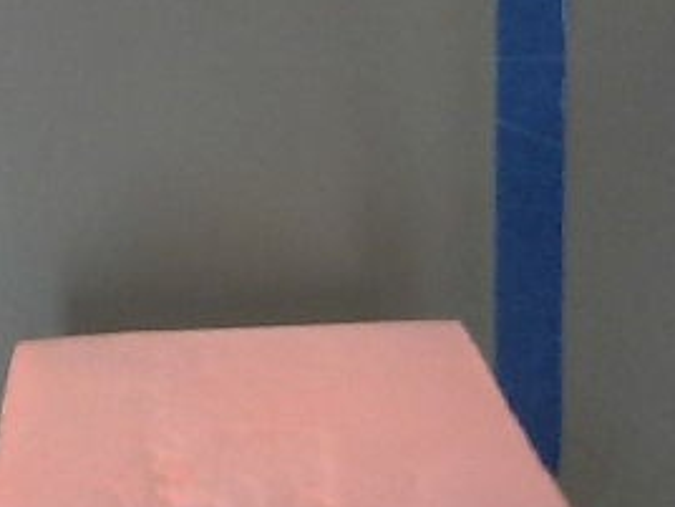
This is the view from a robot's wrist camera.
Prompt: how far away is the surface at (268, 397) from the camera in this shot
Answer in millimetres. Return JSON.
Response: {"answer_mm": 150}

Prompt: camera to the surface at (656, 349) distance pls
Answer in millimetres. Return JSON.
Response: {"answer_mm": 185}

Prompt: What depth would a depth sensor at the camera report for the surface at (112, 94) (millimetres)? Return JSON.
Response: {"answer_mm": 169}

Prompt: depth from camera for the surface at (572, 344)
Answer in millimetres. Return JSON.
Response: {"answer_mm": 183}

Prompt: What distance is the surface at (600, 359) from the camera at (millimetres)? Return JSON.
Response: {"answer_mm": 184}

